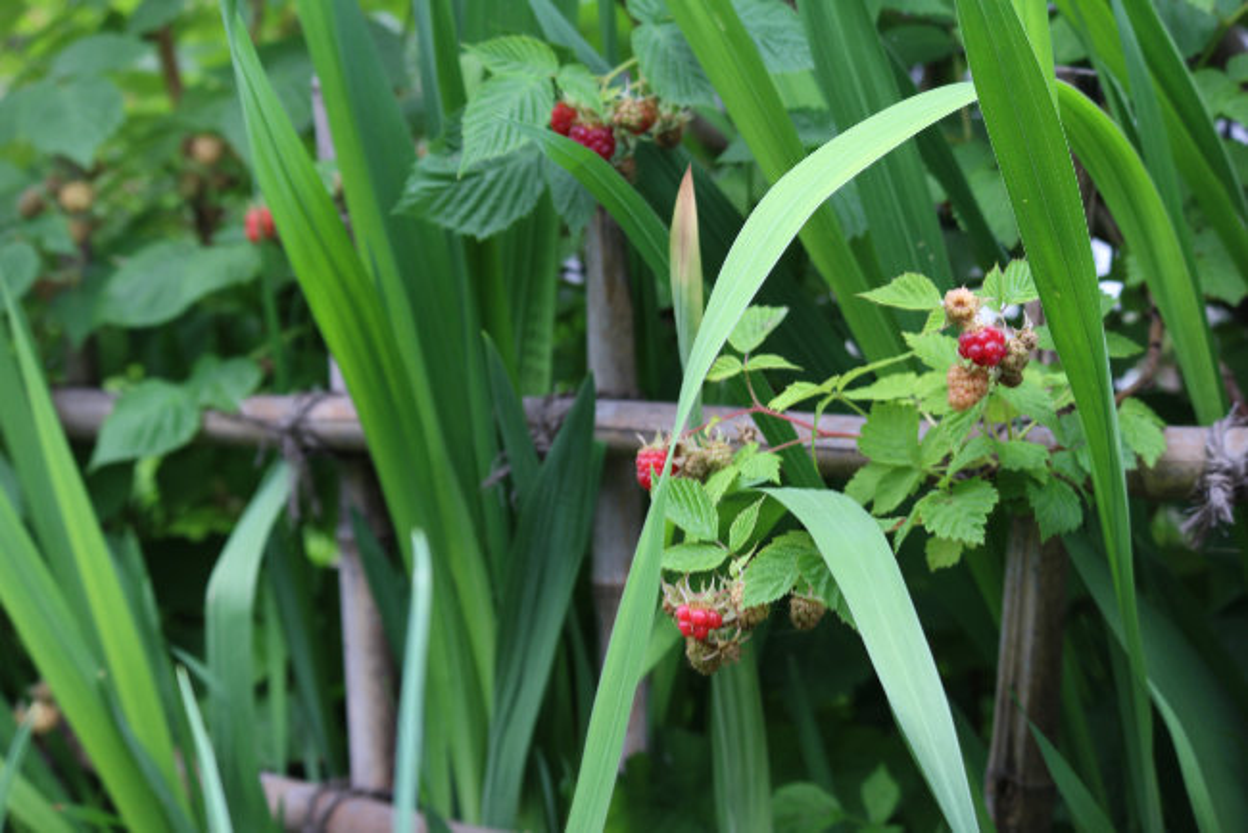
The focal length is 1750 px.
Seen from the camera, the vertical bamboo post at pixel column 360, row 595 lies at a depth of 112.8cm.
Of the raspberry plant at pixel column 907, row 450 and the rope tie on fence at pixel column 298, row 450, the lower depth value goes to the raspberry plant.
